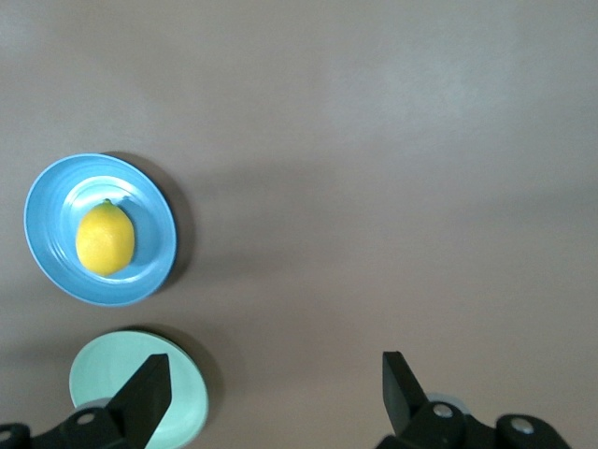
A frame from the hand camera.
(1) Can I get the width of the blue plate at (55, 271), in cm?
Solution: Around 20.0 centimetres
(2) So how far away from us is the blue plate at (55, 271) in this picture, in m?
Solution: Around 0.482 metres
